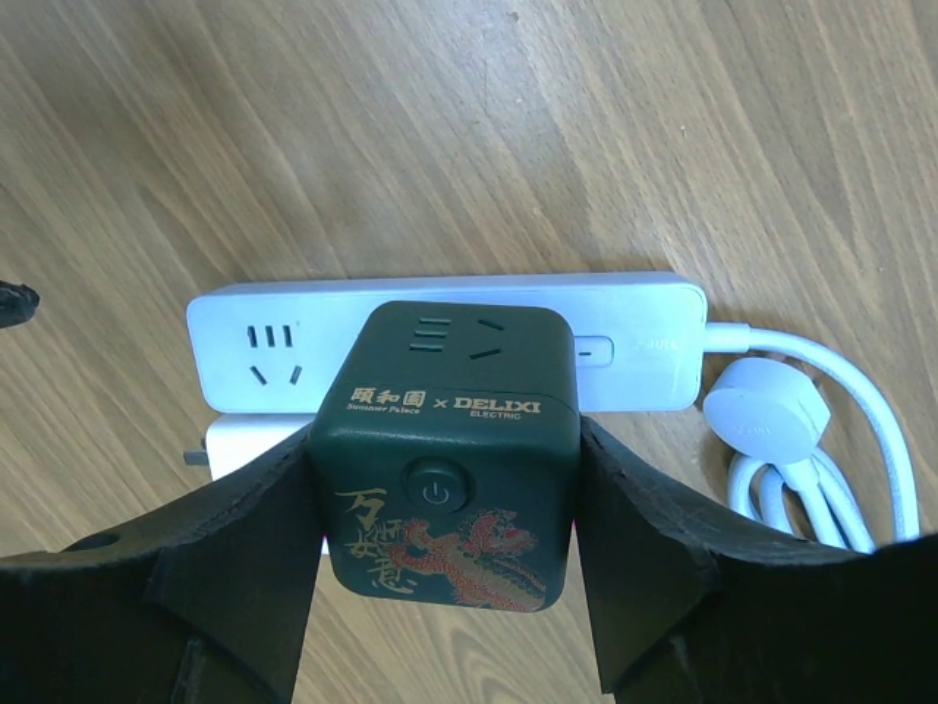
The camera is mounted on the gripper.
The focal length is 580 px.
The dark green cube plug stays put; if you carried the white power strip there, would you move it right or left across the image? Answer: right
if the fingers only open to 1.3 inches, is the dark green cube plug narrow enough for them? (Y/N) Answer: N.
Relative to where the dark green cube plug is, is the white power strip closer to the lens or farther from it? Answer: farther
